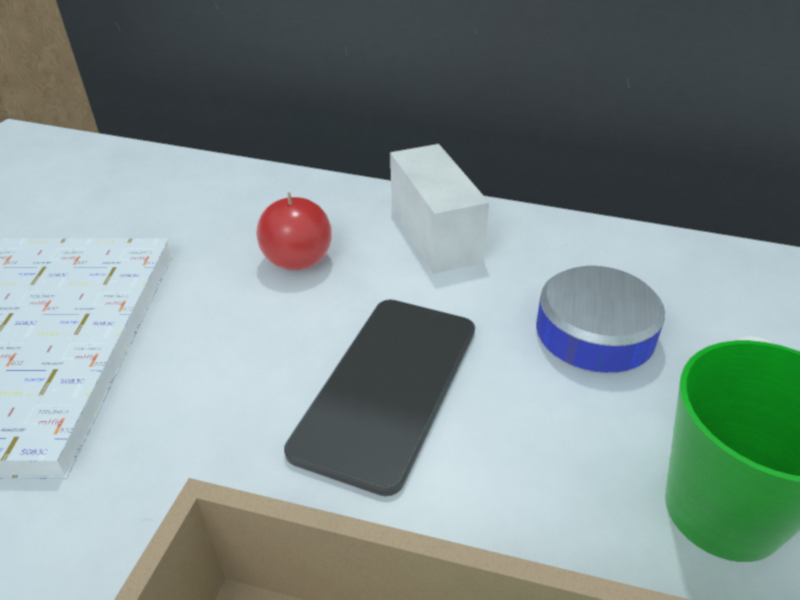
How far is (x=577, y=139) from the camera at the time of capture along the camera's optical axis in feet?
2.372

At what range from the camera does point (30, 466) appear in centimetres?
39.4

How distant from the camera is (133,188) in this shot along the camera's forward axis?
66.1 centimetres

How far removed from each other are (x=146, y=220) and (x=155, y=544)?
398mm

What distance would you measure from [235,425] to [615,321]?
0.259 metres

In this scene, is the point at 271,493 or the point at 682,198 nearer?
the point at 271,493

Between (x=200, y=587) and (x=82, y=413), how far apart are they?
159 mm

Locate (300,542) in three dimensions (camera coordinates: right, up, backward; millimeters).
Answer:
(-45, -109, -300)

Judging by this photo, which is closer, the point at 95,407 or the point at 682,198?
the point at 95,407

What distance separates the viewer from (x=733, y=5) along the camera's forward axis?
0.599 m

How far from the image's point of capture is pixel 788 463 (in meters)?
0.366

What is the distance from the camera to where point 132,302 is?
497 mm

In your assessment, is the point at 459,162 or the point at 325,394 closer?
the point at 325,394

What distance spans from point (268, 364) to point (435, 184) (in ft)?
0.654

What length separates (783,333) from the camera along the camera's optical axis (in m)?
0.488

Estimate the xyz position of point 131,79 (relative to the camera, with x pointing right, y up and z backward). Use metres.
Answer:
(-0.350, 0.287, -0.871)

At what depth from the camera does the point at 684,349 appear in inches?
18.75
